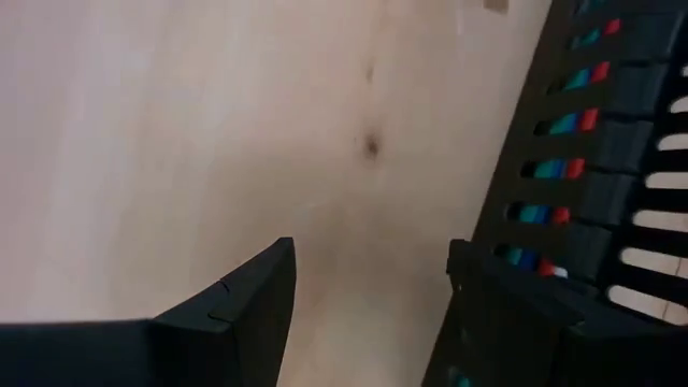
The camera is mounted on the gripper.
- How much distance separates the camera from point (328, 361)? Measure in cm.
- Approximately 12 cm
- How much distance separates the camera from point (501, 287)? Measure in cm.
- Approximately 8 cm
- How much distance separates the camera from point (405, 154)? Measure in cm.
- Approximately 12 cm
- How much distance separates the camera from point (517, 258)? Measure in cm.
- Approximately 11 cm
